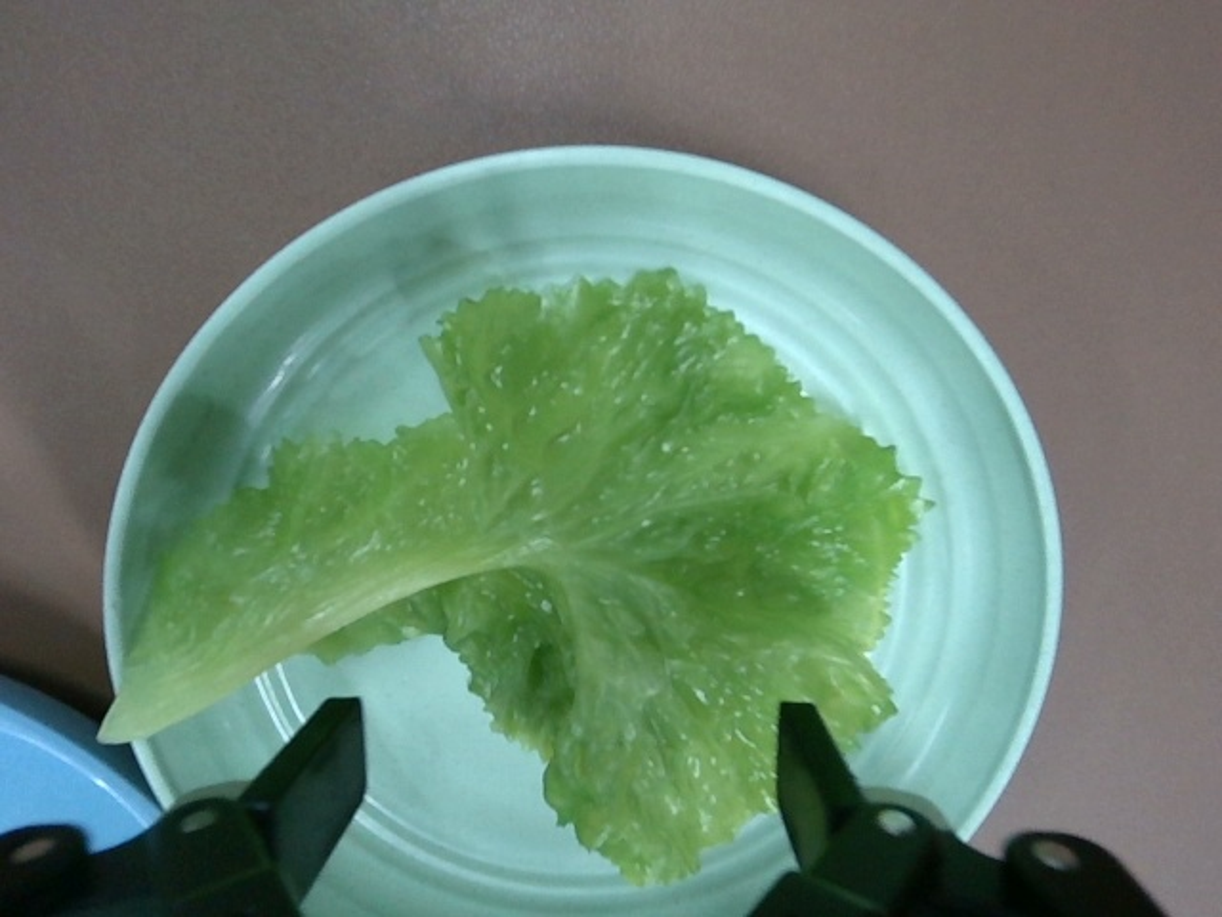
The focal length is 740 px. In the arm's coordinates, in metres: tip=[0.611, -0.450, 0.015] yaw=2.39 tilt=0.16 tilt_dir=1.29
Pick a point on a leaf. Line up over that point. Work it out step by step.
Leaf: at (571, 575)
Going straight down, the gripper lands at: (570, 746)
Offset right in the picture: about 0.001 m
Offset up in the picture: about 0.040 m
Picture right, in the arm's axes = (cos(yaw), sin(yaw)) = (cos(2.39), sin(2.39)) = (-0.731, 0.683)
Picture up, in the arm's axes = (-sin(yaw), cos(yaw)) = (-0.683, -0.731)
Move = offset right * picture right + offset up * picture up = 0.001 * (-0.731, 0.683) + 0.040 * (-0.683, -0.731) = (-0.028, -0.029) m
Target = tip + move = (0.611, -0.450) + (-0.028, -0.029) = (0.583, -0.479) m
Distance to move = sqrt((-0.028)^2 + (-0.029)^2) = 0.040 m
Already lined up (within 0.02 m)? 0.040 >= 0.02, so no
